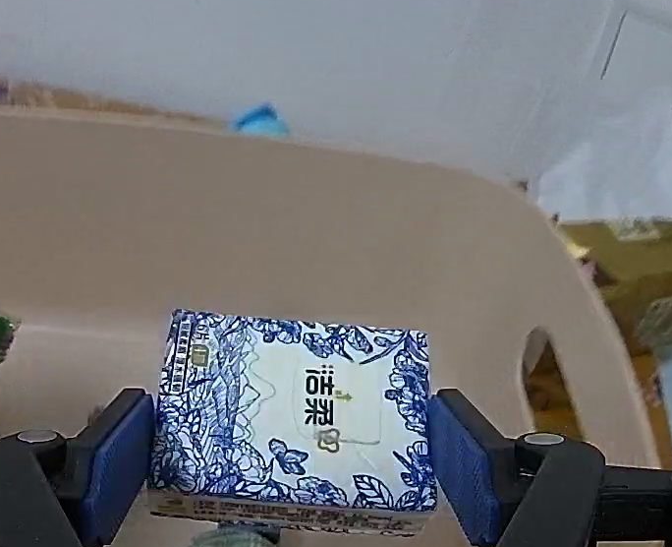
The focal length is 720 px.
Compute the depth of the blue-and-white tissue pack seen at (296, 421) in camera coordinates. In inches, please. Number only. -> 5
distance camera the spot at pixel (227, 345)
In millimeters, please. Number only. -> 144
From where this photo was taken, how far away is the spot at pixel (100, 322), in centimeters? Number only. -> 34
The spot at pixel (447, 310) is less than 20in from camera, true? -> Yes.
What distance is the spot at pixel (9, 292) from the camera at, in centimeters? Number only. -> 33
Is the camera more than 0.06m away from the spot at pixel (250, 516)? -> Yes.
